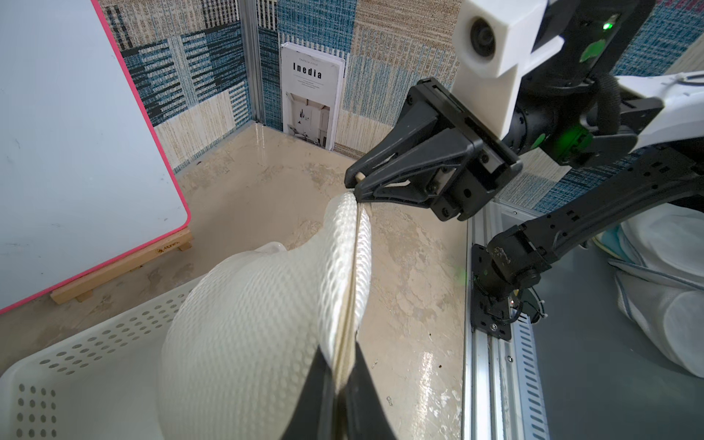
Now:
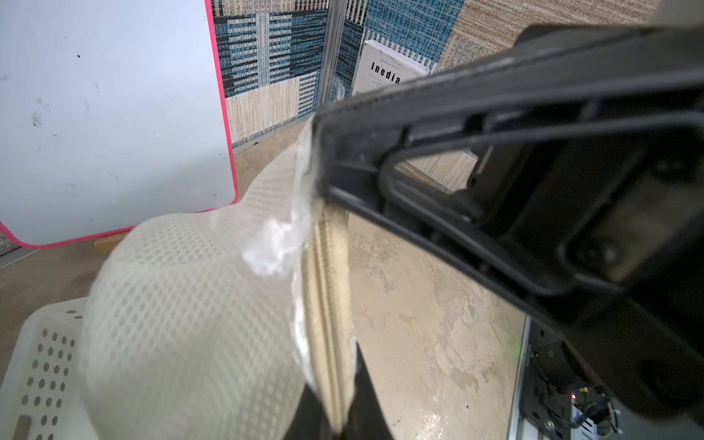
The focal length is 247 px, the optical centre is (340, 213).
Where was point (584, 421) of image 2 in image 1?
[519, 316]
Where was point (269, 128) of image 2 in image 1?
[209, 145]
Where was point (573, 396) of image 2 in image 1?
[511, 301]
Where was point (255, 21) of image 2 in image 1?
[168, 46]
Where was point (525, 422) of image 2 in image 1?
[476, 332]
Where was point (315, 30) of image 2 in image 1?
[232, 43]
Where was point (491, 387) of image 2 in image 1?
[447, 313]
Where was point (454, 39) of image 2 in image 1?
[358, 30]
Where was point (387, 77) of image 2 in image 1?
[310, 74]
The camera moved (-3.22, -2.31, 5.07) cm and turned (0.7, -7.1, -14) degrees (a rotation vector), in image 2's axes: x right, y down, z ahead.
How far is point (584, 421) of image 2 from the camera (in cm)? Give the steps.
Same point in image 1: (519, 316)
Lens distortion: small, but non-square pixels can throw off triangulation
Depth by eye ≈ 38.3 cm
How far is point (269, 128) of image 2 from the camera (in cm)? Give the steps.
Same point in image 1: (209, 145)
Lens distortion: small
With the camera's turn undone = (209, 145) rotated by (-0.7, 7.1, 14) degrees = (265, 127)
Disparity in x = 265 - 269 = -4 px, too small to triangulate
Depth by eye ≈ 68.9 cm
